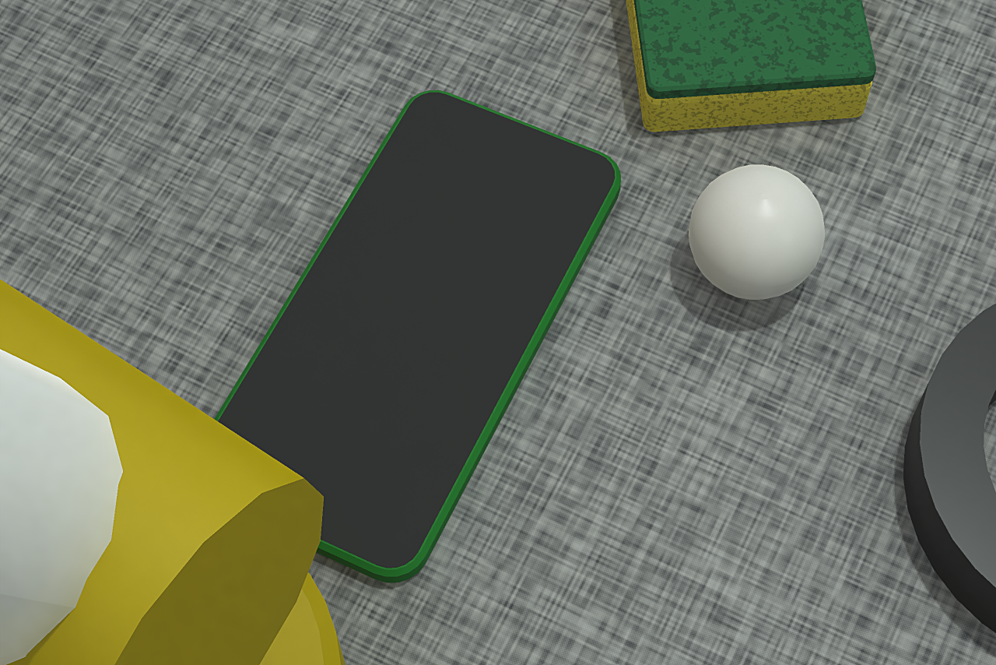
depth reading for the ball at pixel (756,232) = 503 millimeters
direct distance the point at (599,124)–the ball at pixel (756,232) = 84 millimeters
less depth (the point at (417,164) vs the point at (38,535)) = the point at (38,535)
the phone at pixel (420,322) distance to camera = 523 millimeters
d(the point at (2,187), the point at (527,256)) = 168 millimeters
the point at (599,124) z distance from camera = 565 millimeters
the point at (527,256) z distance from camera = 533 millimeters
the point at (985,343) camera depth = 500 millimeters
